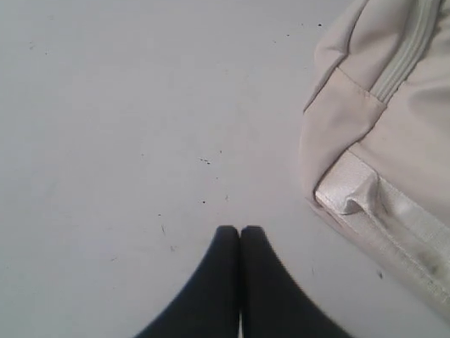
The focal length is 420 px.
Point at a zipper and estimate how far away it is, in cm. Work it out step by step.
Location: (420, 23)
Edge pixels: (407, 23), (431, 35)
Size in pixels = sqrt((431 - 407)**2 + (35 - 23)**2) = 27 px
True size ~ 1.5 cm
Distance = focal length * true size / size in pixels = 420 * 1.5 / 27 = 23.3 cm
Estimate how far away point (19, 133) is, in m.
0.332
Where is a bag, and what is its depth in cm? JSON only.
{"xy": [403, 146], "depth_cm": 24.5}
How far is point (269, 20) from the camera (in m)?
0.485
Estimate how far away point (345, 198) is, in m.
0.243
